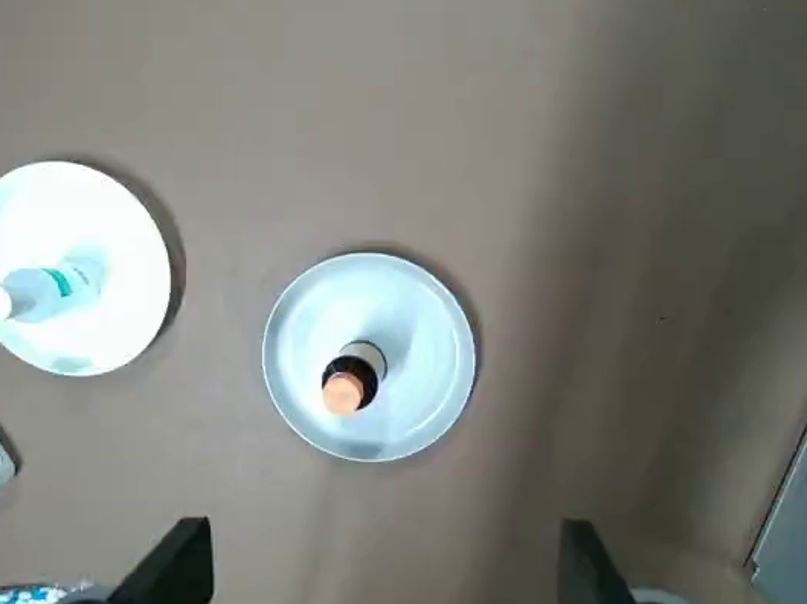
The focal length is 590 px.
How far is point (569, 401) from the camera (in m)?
0.530
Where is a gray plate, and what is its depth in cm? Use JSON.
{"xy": [421, 301], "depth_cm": 51.1}
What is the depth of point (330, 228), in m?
0.508
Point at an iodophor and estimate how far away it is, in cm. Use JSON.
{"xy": [356, 377], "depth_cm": 43.8}
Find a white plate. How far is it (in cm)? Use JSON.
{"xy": [45, 199], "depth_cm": 50.3}
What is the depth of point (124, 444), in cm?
55.5
